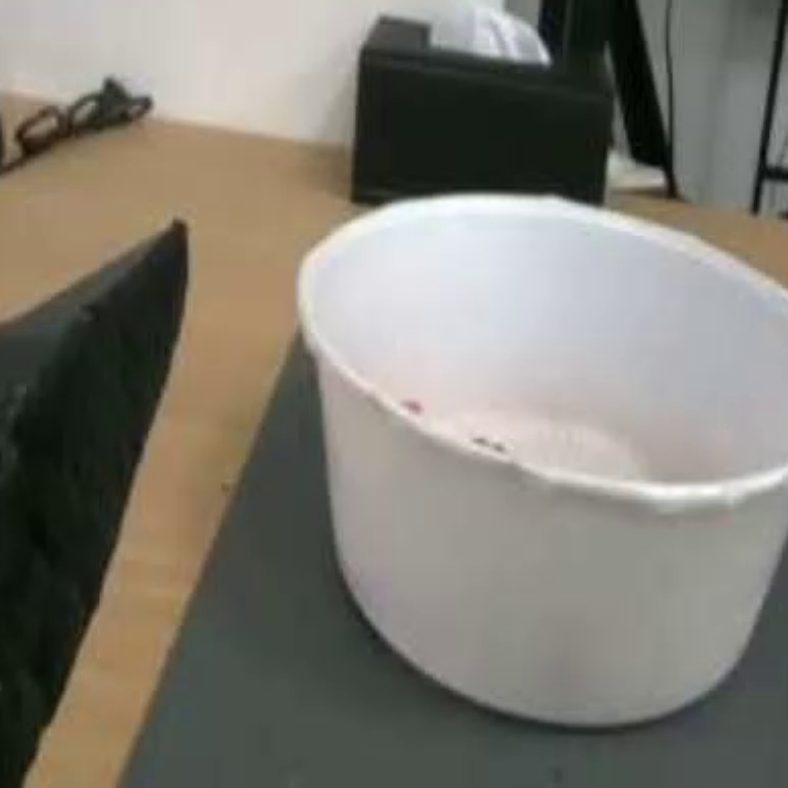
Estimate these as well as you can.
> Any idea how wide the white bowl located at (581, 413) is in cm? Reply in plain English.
Close to 18.3 centimeters.
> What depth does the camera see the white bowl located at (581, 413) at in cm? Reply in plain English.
About 51.1 centimeters.
